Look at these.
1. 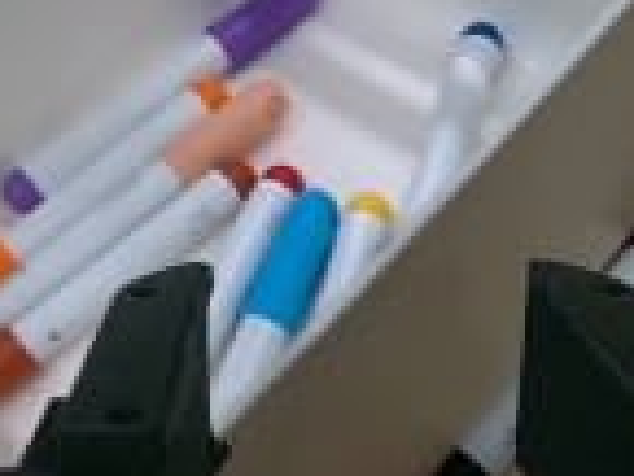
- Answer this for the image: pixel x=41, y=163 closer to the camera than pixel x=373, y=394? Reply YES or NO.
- NO
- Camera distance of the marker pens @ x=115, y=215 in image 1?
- 29.5cm
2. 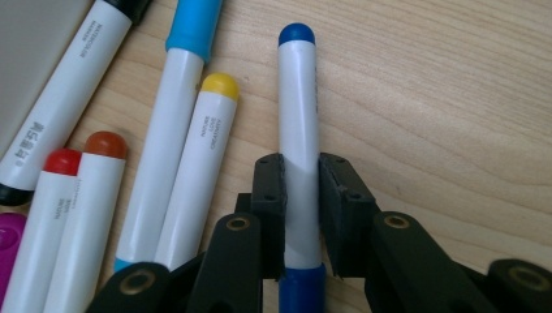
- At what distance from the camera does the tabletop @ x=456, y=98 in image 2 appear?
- 11.3cm
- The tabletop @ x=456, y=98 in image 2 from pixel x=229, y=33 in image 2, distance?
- 9.8cm
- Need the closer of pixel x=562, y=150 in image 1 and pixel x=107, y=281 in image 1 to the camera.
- pixel x=562, y=150 in image 1
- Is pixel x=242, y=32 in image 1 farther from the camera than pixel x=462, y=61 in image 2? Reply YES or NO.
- YES
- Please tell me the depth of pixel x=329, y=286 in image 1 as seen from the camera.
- 27.6cm
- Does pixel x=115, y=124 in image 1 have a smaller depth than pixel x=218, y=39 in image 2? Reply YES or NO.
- NO
